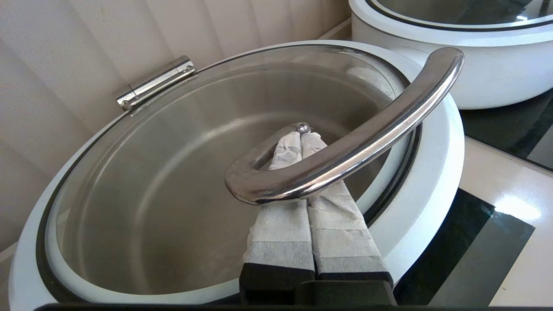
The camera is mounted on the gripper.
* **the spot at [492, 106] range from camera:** 40.1 centimeters.
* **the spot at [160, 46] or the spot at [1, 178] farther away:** The spot at [160, 46].
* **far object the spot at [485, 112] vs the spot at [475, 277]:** The spot at [485, 112].
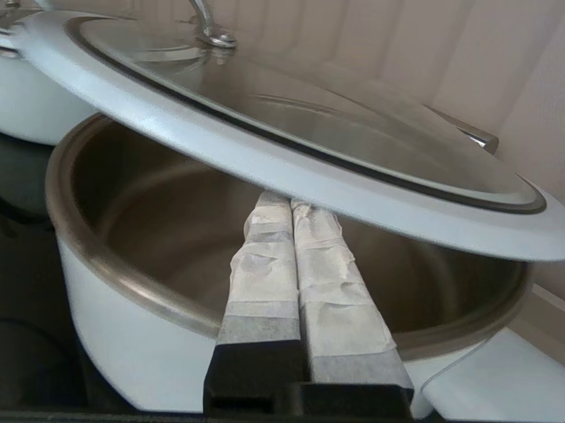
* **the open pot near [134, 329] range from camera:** 17.4 centimeters.
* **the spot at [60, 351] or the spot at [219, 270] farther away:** The spot at [219, 270].
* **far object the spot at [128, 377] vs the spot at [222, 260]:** The spot at [222, 260].
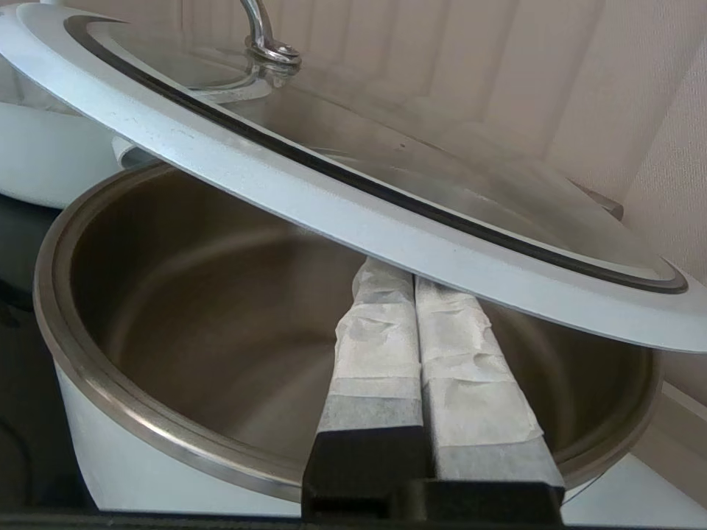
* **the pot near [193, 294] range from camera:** 35.3 centimeters.
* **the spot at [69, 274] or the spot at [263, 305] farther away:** The spot at [263, 305].
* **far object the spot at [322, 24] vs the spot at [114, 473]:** The spot at [322, 24].
